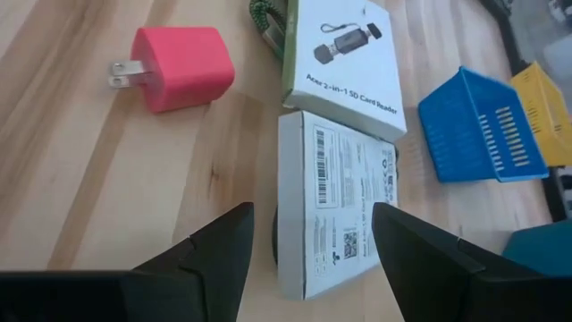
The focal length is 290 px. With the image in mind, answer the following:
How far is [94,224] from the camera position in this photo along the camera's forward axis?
12.5cm

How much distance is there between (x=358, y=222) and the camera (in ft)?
0.538

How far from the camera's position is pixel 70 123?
13.1 cm

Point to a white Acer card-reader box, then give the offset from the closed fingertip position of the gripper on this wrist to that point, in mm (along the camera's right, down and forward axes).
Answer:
(344, 63), offset (27, -83, 78)

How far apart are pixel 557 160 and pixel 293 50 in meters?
0.511

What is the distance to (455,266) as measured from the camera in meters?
0.063

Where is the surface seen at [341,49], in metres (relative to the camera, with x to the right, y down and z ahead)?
(0.036, -0.074, 0.191)

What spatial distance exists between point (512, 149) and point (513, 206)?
0.306ft

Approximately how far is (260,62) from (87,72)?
107 mm

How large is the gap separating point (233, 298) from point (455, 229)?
285mm

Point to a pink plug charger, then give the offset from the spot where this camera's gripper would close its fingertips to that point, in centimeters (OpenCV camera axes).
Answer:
(183,55), offset (-5.9, -6.9, 2.7)

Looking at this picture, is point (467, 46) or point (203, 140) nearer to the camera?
point (203, 140)

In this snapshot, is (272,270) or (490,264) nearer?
(490,264)

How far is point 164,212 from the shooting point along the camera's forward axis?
0.468 feet

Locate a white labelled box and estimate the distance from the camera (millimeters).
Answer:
(335, 206), 148 millimeters

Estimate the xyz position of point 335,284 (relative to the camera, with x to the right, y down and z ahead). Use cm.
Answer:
(2.4, 6.0, 14.2)

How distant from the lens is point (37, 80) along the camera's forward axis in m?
0.128

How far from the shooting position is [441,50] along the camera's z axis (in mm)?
410

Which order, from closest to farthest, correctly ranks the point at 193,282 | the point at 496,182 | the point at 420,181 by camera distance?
the point at 193,282
the point at 420,181
the point at 496,182

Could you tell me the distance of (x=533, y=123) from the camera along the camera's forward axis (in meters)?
0.438
